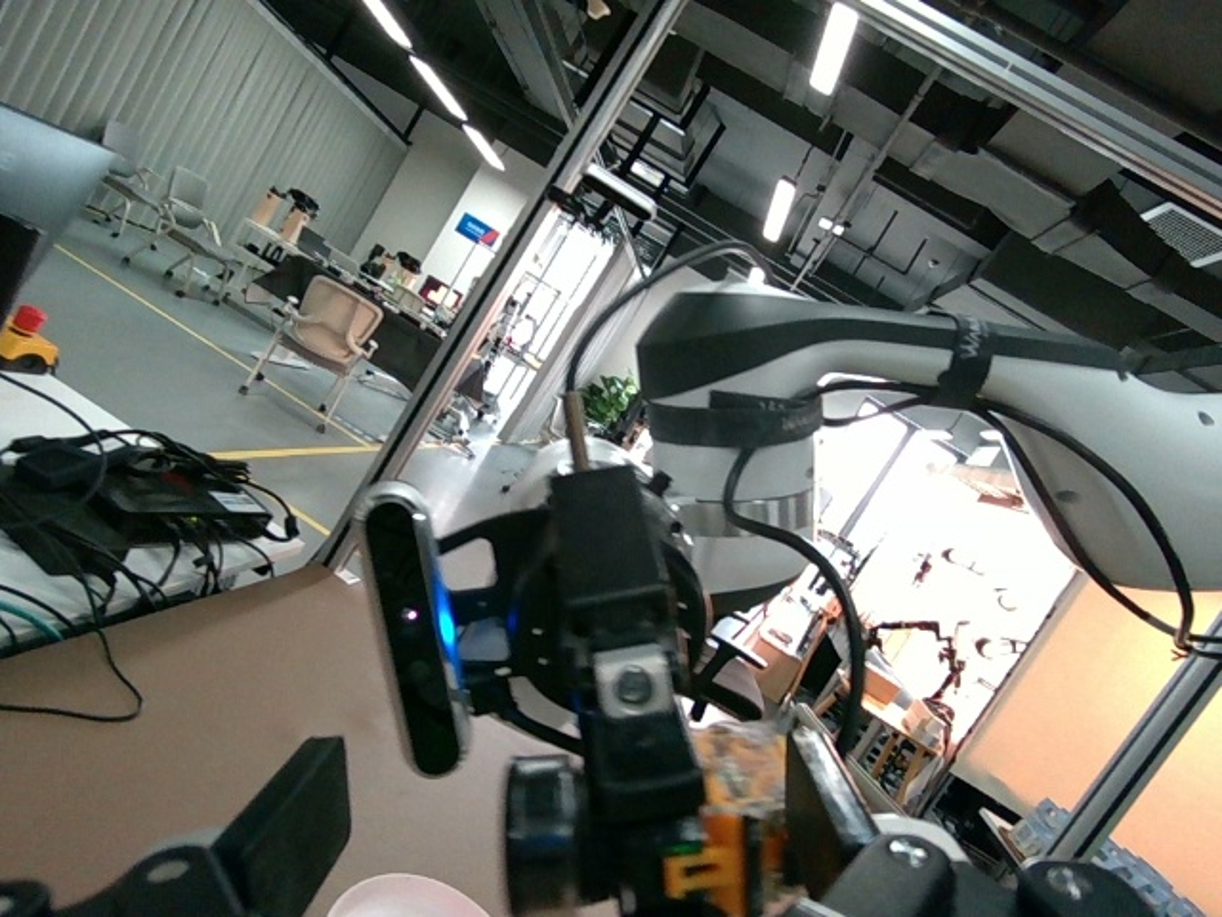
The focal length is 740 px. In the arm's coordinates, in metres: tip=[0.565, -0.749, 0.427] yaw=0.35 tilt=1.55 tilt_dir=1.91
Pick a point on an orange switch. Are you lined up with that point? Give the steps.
Orange switch: at (736, 847)
Where the gripper would land if it went straight down: below the picture
Gap right in the picture ~ 0.051 m
Gap up in the picture ~ 0.014 m
Picture right, in the arm's axes = (cos(yaw), sin(yaw)) = (cos(0.35), sin(0.35)) = (0.939, 0.343)
Picture up, in the arm's axes = (-sin(yaw), cos(yaw)) = (-0.343, 0.939)
Move = gap right * picture right + gap up * picture up = 0.051 * (0.939, 0.343) + 0.014 * (-0.343, 0.939) = (0.043, 0.031) m
New position = tip + move = (0.565, -0.749) + (0.043, 0.031) = (0.608, -0.718) m
Distance to move = sqrt(0.043**2 + 0.031**2) = 0.053 m
Lined up (within 0.02 m)? 0.053 >= 0.02, so no
